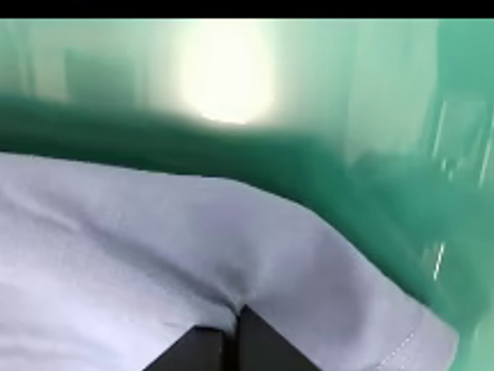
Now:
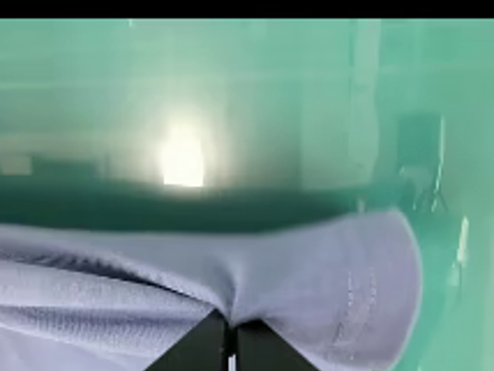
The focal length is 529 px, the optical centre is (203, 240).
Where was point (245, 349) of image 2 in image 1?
on the gripper
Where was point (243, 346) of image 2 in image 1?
on the gripper
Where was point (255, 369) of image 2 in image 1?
on the gripper
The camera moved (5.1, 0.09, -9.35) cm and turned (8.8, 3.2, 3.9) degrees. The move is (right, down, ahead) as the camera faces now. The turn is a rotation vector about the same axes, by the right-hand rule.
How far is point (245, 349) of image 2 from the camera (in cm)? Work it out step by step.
Same point in image 1: it moves with the camera, so can't triangulate
Estimated depth: about 13.4 cm
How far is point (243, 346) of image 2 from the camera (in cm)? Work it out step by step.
Same point in image 1: it moves with the camera, so can't triangulate
Estimated depth: about 13.5 cm
